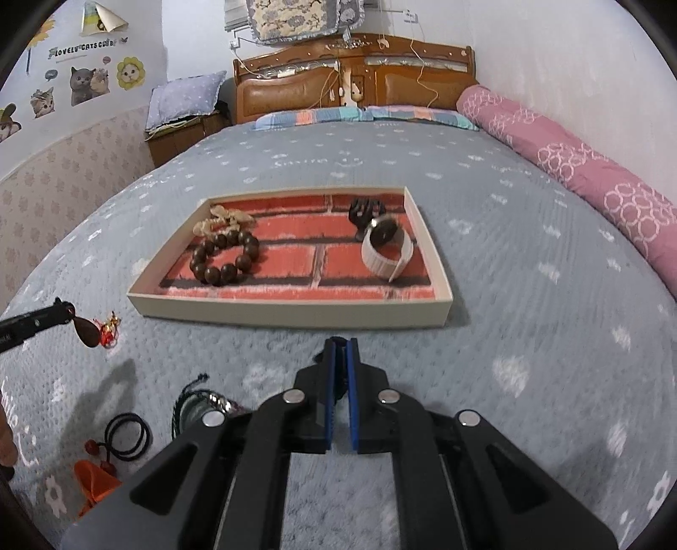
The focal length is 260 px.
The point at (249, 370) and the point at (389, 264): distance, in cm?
About 16.0 cm apart.
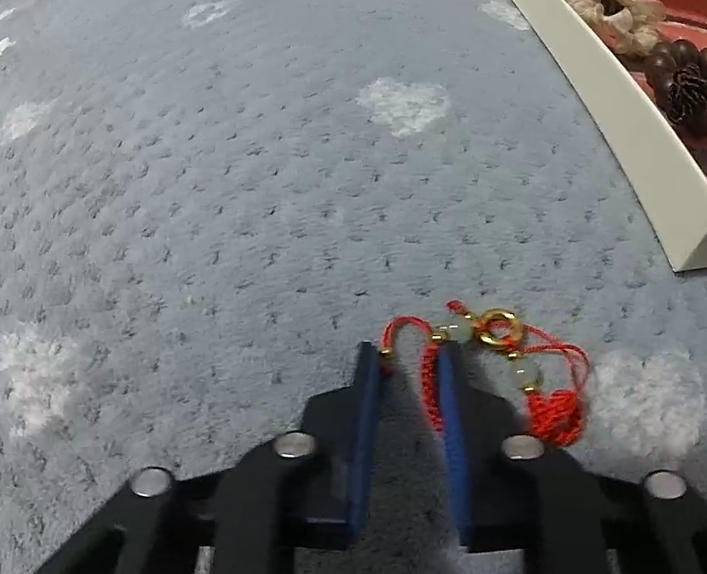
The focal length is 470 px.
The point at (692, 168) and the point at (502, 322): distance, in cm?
About 7.8 cm apart.
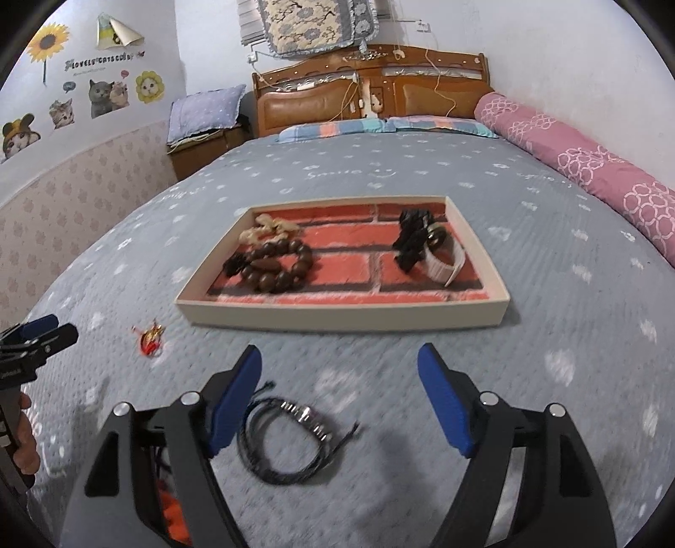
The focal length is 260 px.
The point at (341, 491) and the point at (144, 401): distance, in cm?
About 20.0 cm apart.
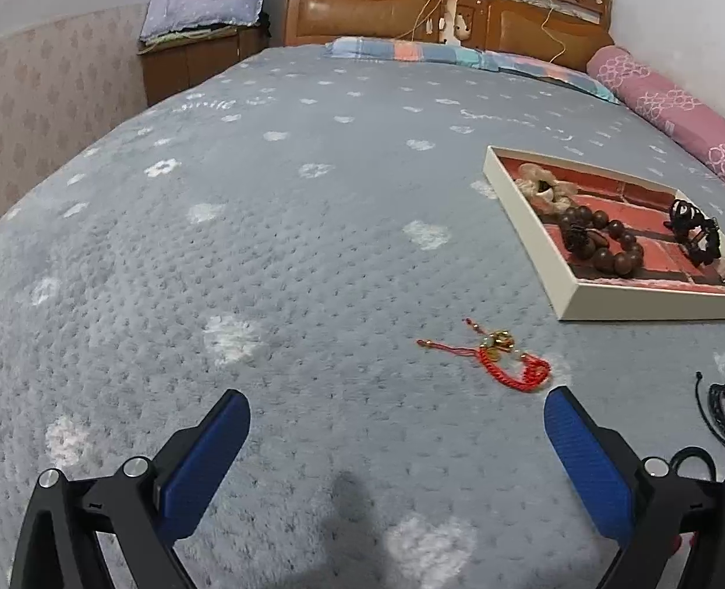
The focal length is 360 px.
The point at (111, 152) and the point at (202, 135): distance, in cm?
About 18.2 cm apart.
